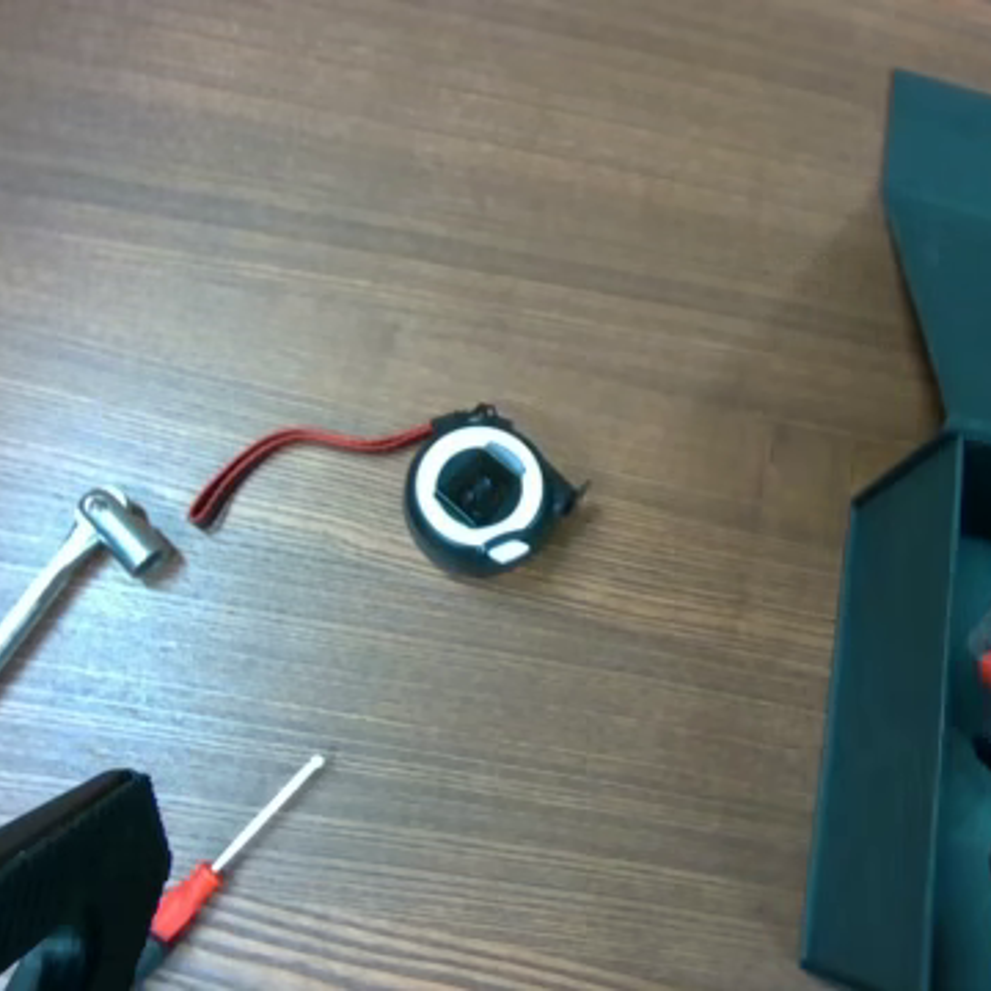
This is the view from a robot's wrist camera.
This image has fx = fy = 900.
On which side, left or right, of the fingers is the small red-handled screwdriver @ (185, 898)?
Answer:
left
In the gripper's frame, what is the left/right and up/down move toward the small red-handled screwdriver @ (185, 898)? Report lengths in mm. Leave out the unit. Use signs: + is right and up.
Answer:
[-129, -170]
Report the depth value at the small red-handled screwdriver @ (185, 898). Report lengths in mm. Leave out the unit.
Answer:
286
